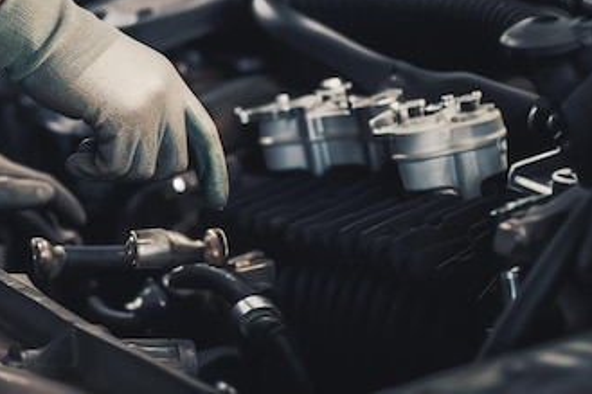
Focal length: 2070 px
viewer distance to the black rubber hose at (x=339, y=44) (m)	1.74
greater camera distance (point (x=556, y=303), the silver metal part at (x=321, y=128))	silver metal part at (x=321, y=128)
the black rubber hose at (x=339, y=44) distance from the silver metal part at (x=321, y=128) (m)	0.10
